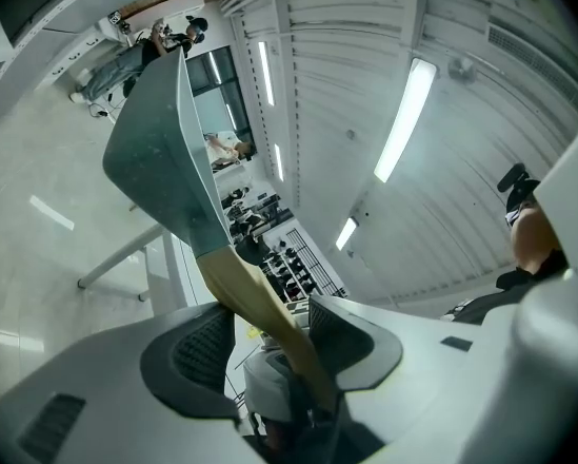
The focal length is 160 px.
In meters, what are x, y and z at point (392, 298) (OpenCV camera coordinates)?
(2.189, 1.431, 2.996)

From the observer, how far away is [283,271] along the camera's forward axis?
4.399m

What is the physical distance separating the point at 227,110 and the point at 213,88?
90.7 centimetres

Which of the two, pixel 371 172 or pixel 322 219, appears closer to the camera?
pixel 371 172

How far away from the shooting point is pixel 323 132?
2.661 meters

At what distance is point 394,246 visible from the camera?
256.0cm

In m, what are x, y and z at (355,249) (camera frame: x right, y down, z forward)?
(1.620, 0.435, 3.784)

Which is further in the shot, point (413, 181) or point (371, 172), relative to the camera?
point (371, 172)

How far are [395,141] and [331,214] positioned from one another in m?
2.947

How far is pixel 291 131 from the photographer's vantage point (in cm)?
334.4

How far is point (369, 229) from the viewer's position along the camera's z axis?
9.827ft

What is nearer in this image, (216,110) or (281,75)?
(281,75)

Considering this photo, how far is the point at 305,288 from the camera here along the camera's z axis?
4.200m

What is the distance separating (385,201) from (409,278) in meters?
1.485

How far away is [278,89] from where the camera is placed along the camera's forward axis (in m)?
2.661

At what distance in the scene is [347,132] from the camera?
2177mm

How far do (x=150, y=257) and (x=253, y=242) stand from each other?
7.278 ft

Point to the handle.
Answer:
(250, 291)
